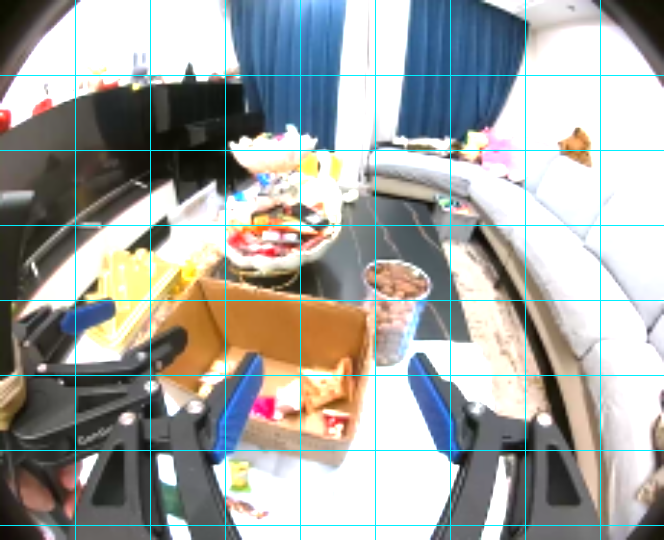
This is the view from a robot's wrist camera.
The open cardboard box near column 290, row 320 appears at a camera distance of 312 mm.
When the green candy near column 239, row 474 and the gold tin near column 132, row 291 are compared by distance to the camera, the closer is the green candy.
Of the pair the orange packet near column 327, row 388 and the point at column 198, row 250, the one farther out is the point at column 198, row 250.
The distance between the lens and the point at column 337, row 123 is 2075 mm.
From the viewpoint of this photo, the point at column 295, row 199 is 628 mm away.
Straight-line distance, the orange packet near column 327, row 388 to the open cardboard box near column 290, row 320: 98 mm.
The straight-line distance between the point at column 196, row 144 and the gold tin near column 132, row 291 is 1451 mm.
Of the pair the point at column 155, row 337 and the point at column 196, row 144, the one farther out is the point at column 196, row 144.
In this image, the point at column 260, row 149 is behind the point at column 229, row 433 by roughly 357 mm.
